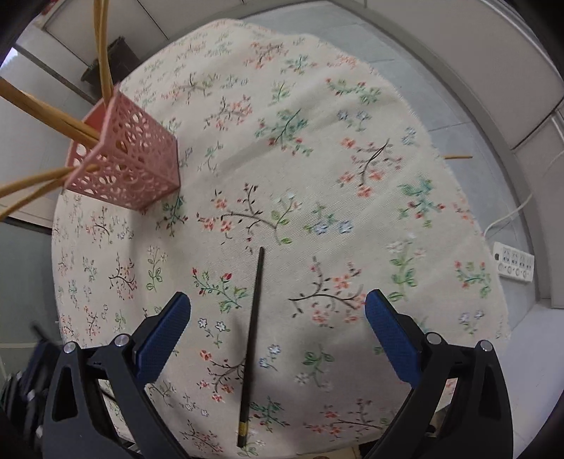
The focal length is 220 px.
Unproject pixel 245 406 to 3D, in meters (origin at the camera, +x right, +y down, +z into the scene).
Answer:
(-0.028, 0.150, 0.143)

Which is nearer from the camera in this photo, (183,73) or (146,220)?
(146,220)

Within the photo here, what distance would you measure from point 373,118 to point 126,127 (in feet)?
0.69

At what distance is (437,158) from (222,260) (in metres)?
0.21

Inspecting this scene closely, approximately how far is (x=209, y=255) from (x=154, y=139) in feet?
0.40

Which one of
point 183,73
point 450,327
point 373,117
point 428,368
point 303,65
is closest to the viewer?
point 428,368

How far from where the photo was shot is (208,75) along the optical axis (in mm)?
210

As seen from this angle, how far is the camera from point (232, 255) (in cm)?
16.9

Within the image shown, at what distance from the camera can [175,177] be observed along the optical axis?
0.19 meters

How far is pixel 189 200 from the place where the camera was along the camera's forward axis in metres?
0.19

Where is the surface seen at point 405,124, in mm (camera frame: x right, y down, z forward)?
(116, -99, 154)

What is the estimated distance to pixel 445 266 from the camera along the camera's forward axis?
0.13 m

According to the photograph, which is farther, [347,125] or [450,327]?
[347,125]

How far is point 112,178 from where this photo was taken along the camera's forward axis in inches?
5.40

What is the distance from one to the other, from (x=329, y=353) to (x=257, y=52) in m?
0.33

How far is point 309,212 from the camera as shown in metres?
0.16

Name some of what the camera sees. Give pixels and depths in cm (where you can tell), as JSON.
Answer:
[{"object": "wooden chopstick", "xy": [458, 156]}, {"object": "white power strip", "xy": [514, 261]}, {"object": "pink holder", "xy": [123, 159], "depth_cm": 12.5}]

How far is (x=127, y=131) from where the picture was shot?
12.7cm
